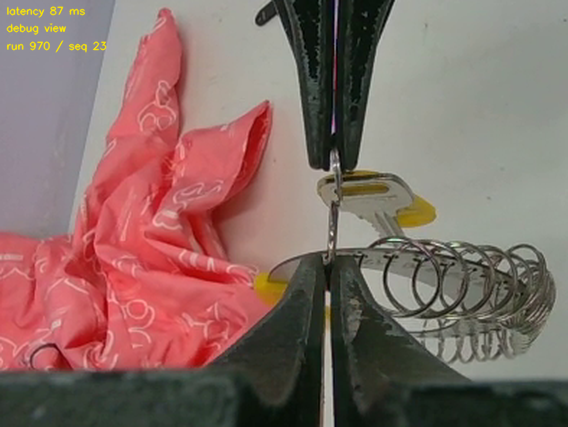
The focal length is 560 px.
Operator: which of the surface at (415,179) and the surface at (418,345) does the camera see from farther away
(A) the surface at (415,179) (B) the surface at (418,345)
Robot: A
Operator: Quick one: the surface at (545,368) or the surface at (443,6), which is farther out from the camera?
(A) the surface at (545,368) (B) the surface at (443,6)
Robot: B
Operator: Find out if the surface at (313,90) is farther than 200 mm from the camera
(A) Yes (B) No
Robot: B
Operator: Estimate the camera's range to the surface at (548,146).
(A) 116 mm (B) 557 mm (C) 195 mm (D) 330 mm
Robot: D
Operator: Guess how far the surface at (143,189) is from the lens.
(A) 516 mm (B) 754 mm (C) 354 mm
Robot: A
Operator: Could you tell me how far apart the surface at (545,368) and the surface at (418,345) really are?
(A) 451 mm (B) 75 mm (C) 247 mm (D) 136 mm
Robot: C
